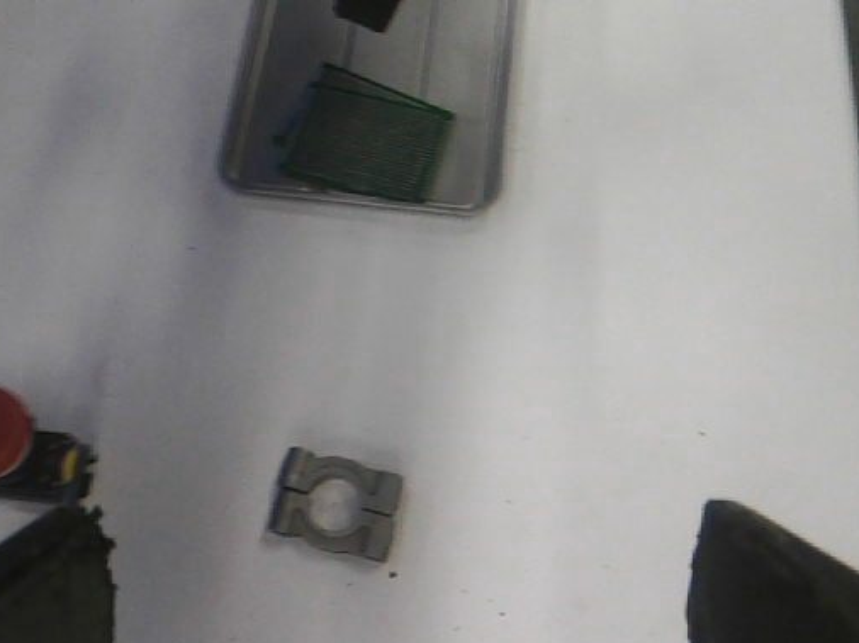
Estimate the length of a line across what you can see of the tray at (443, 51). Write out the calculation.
True size ≈ 14.8 cm
Edges: (238, 84), (505, 109)
Apparent size = √((505 − 238)² + (109 − 84)²) = 268 px
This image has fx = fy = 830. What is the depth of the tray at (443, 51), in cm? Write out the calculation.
Depth = focal length × true size / apparent size = 830 × 14.8 / 268 = 45.8 cm
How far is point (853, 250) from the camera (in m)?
0.414
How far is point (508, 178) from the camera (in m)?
0.438
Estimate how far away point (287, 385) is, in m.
0.399
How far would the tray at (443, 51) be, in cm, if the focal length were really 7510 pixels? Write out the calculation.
Depth = focal length × true size / apparent size = 7510 × 14.8 / 268 = 414.7 cm
